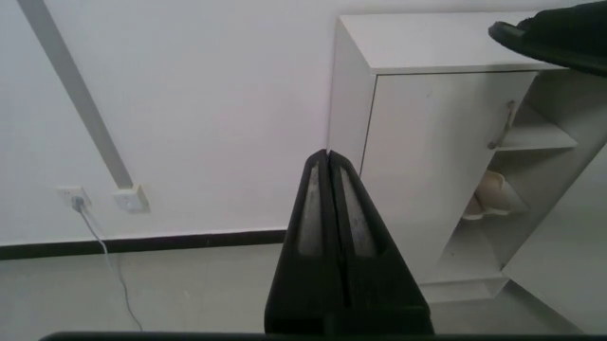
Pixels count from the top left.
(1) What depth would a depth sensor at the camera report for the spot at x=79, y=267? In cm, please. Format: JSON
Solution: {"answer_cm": 106.4}
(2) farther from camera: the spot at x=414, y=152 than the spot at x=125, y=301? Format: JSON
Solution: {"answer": false}
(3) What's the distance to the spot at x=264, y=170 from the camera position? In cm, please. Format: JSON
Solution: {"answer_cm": 91.9}
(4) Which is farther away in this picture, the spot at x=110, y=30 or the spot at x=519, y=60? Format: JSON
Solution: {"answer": "spot at x=110, y=30"}
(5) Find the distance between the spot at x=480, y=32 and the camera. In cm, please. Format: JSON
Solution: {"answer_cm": 55.7}
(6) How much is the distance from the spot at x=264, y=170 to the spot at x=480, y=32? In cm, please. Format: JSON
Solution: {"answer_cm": 61.6}
